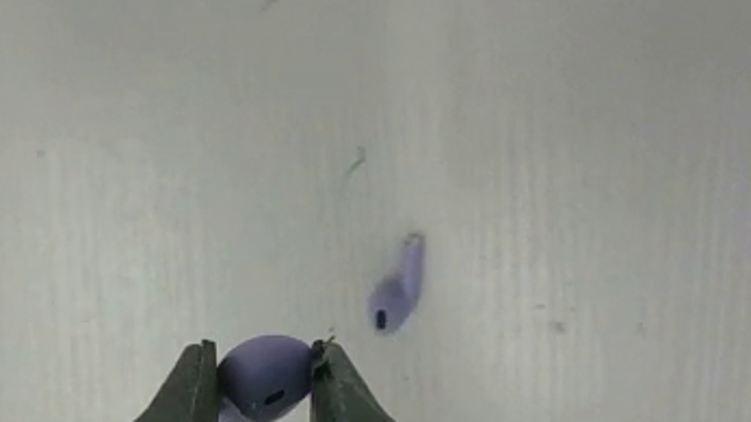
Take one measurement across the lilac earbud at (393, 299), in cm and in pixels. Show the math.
Real span ≈ 3.0 cm
Edge pixels: (376, 328), (423, 251)
Span in pixels = √((423 - 376)² + (328 - 251)²) = 90 px
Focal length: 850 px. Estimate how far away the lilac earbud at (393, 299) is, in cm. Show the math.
Depth = focal length × real span / span in pixels = 850 × 3.0 / 90 = 28.3 cm
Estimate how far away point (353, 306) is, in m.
0.281
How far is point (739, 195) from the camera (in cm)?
25.7
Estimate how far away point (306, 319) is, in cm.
28.4
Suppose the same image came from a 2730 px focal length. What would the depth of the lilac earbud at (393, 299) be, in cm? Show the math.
Depth = focal length × real span / span in pixels = 2730 × 3.0 / 90 = 91.0 cm
